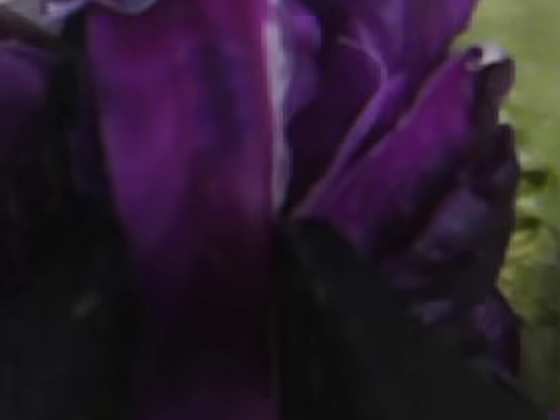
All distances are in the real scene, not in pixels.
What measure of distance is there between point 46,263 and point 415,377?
0.194ft

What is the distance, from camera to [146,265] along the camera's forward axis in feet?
0.36

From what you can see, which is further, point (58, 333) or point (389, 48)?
point (389, 48)

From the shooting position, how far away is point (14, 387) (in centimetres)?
8.1

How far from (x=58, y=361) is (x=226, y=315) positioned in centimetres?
3.2

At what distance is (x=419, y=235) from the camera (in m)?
0.14

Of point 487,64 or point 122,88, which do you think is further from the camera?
point 487,64

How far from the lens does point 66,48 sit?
120mm

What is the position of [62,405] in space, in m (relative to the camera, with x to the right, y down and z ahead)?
(-0.018, 0.016, 0.082)

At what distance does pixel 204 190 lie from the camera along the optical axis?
109 mm

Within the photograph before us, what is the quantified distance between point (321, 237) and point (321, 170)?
0.066ft

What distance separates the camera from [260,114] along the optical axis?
0.11m

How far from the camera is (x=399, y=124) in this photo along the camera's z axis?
131mm

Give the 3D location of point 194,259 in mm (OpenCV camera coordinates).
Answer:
(-10, 6, 112)

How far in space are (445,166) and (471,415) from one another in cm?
6.1

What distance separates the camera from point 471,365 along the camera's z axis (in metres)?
0.09

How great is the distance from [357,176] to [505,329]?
0.04m

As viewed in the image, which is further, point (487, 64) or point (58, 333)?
point (487, 64)

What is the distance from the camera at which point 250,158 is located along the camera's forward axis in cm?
10.8

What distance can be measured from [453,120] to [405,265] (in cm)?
2.1

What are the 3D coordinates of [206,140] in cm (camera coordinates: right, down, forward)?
(-0.8, -0.8, 10.7)
